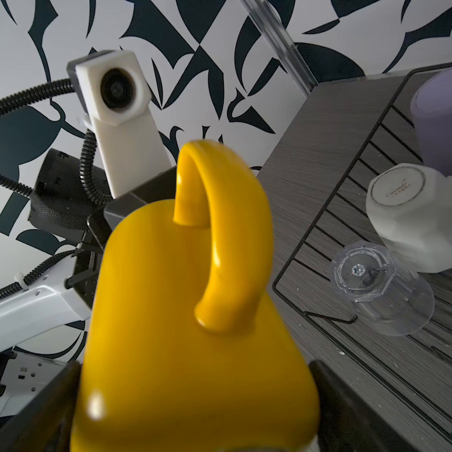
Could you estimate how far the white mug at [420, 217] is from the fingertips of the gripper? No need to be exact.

The gap is 257 mm.

